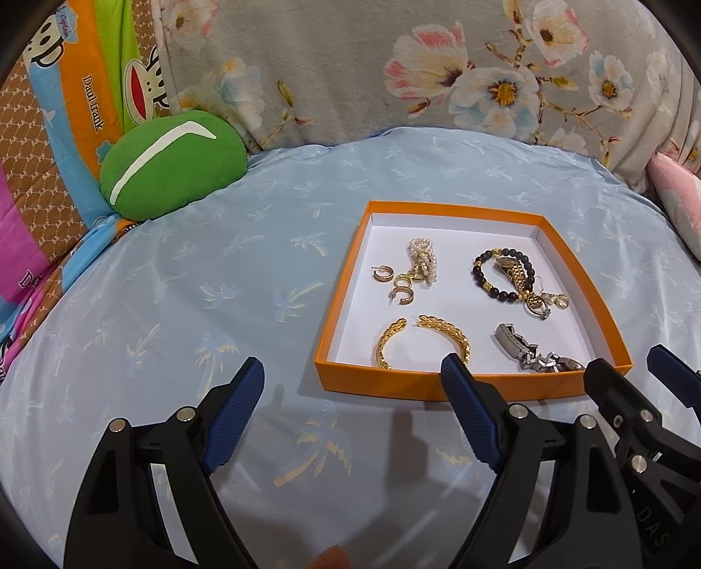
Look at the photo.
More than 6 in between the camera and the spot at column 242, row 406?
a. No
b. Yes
a
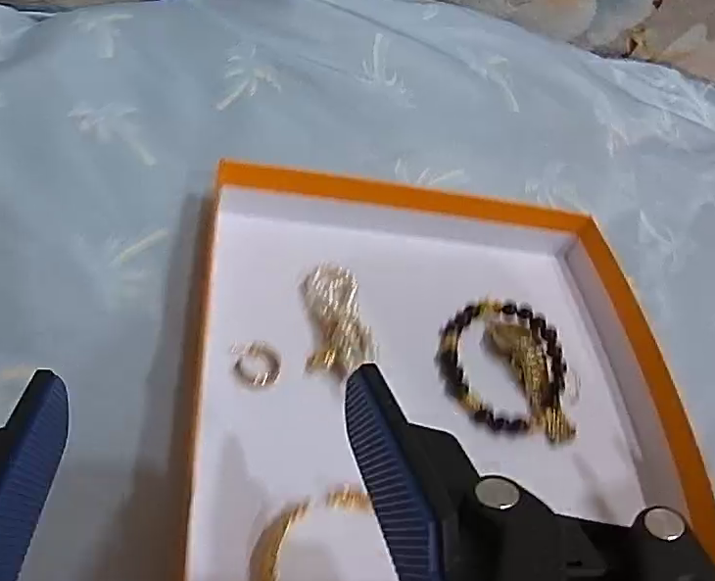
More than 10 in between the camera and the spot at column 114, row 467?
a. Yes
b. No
b
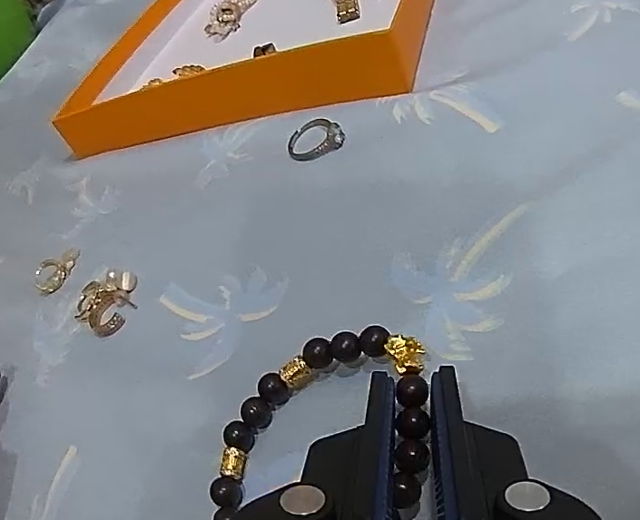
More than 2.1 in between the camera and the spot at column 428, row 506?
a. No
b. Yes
b
